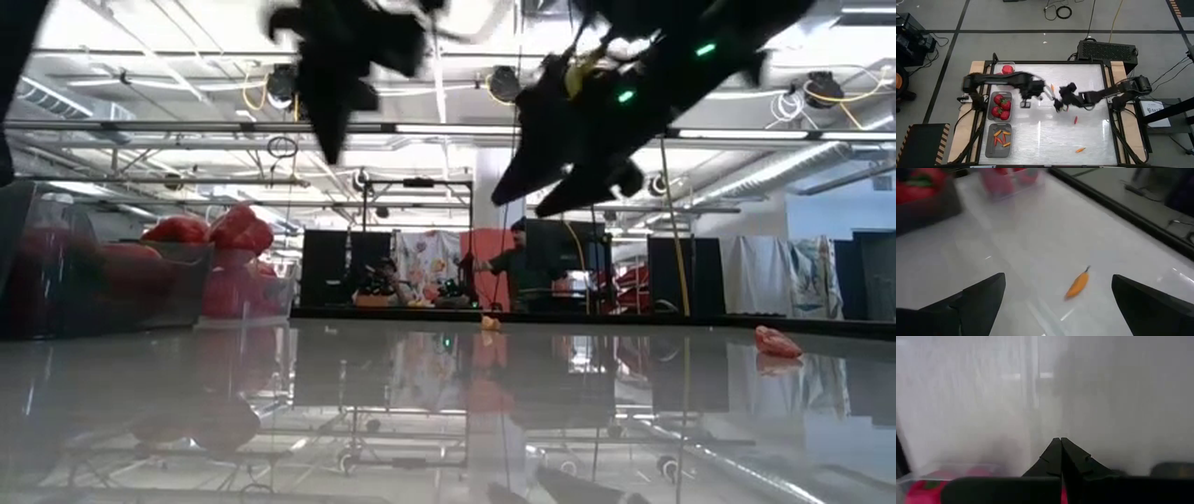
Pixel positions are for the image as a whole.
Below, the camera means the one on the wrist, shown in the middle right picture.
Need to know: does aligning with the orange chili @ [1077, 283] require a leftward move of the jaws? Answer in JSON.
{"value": false}
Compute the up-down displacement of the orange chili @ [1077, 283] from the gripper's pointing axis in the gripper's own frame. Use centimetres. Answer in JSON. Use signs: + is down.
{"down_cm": 7.3}
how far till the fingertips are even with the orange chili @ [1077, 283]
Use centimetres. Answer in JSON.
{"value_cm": 10.8}
